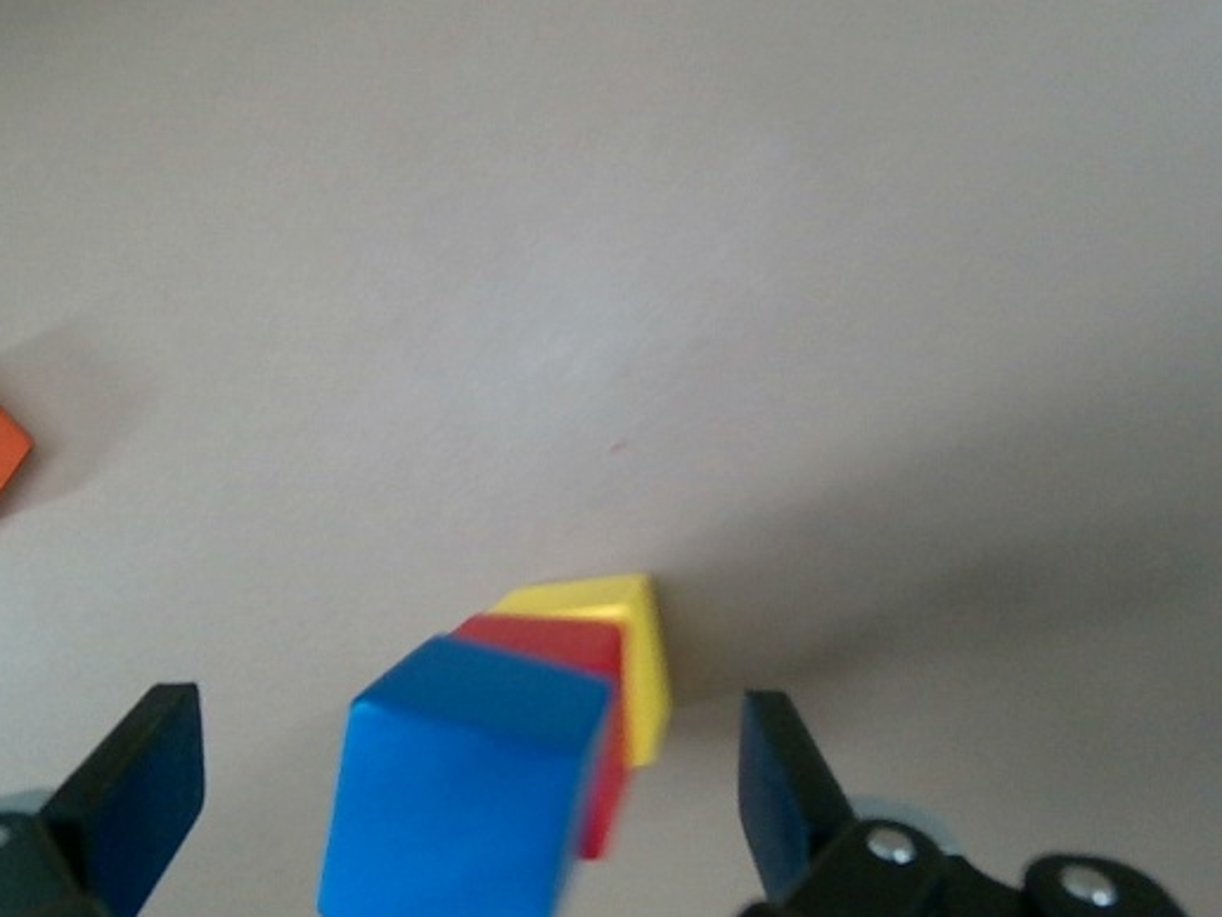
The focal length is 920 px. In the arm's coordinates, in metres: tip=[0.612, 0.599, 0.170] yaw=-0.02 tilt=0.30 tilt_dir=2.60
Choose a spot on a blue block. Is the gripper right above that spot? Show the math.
Blue block: at (460, 813)
Spot straight below the gripper: (492, 702)
Error right in the picture ≈ -0.004 m
Error up in the picture ≈ -0.018 m
Picture right, in the arm's axes = (cos(yaw), sin(yaw)) = (cos(-0.02), sin(-0.02)) = (1.000, -0.020)
Picture up, in the arm's axes = (-sin(yaw), cos(yaw)) = (0.020, 1.000)
Move = error right · picture right + error up · picture up = -0.004 · (1.000, -0.020) + (-0.018) · (0.020, 1.000) = (-0.004, -0.018) m
Goal = tip + move = (0.612, 0.599) + (-0.004, -0.018) = (0.608, 0.581) m
Length of the move = √((-0.004)² + (-0.018)²) = 0.018 m
Lined up (within 0.02 m)? 0.018 < 0.02, so yes
